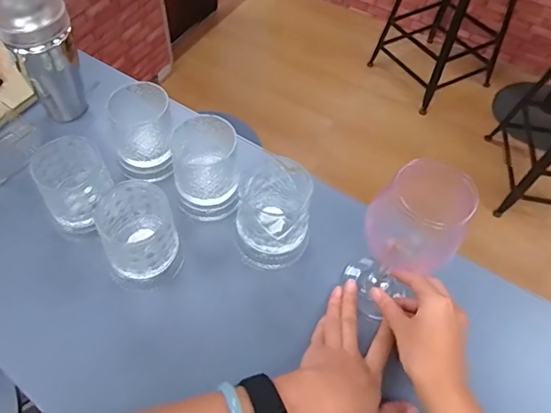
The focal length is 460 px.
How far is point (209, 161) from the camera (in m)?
0.517
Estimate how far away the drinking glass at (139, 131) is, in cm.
59.2
